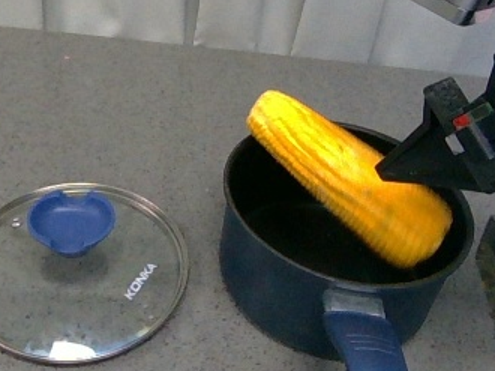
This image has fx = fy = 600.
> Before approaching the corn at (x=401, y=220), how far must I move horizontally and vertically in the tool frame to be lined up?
13.8 centimeters to the right, 17.7 centimeters down
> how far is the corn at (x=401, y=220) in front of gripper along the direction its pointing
22.0 centimeters
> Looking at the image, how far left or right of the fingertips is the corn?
13.8 centimeters to the right
